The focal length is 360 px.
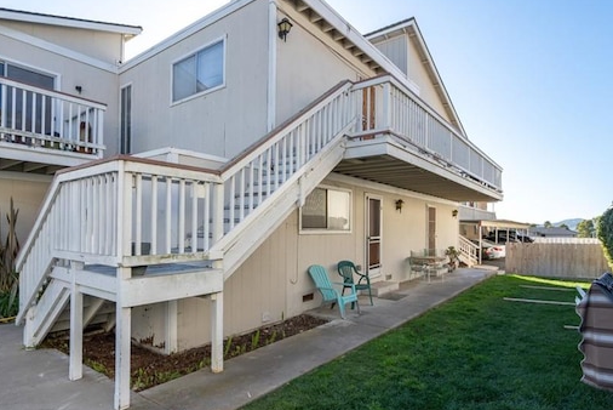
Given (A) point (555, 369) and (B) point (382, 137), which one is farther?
(B) point (382, 137)

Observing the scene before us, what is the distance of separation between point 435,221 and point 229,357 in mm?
10951

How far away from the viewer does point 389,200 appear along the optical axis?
9.95 metres

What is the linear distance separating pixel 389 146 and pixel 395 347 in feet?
10.2

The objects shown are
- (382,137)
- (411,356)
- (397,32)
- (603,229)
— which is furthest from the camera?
(397,32)

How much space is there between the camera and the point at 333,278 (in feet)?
25.0

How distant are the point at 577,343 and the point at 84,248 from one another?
20.8ft

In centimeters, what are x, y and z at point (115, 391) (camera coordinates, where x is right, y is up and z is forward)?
(-166, -163, 311)

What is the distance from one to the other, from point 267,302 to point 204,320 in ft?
4.19

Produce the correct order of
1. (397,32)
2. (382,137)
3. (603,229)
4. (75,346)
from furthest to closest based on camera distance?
(397,32) → (603,229) → (382,137) → (75,346)

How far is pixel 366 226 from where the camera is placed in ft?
28.8

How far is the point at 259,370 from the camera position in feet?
13.0

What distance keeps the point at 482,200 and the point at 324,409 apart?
1288cm

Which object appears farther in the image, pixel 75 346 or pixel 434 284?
pixel 434 284

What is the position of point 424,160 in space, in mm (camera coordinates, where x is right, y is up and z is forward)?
(2342, 859, 7036)

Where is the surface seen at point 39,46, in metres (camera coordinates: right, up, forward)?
(-6.07, 3.58, 8.71)

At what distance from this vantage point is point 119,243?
3.18 m

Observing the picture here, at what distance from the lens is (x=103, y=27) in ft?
32.2

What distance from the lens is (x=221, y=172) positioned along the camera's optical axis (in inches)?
157

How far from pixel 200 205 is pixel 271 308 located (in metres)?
2.10

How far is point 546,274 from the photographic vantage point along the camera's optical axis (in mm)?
13456

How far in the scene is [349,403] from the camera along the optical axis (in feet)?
10.5
